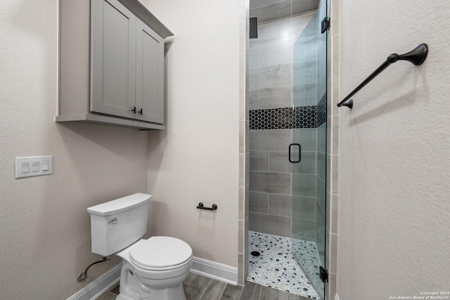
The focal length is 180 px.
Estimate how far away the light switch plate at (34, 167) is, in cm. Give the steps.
Endpoints: (15, 167), (52, 166)
Actual span ≈ 22.6 cm
Apparent span = √((52 - 15)² + (167 - 166)²) = 37 px
Depth = focal length · actual span / apparent span = 180 · 22.6 / 37 = 109.9 cm
